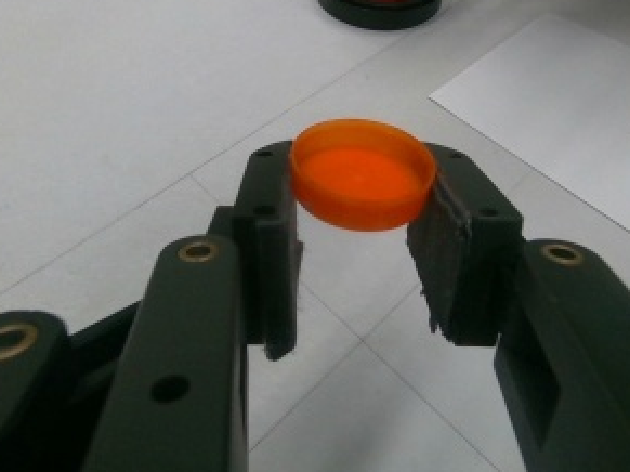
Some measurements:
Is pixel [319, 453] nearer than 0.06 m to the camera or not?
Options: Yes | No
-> No
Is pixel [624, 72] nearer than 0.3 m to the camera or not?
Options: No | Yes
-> Yes
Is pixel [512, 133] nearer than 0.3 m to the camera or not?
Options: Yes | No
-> Yes
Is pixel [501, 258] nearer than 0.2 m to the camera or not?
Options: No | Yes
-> Yes
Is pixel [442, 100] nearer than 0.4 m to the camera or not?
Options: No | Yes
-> Yes
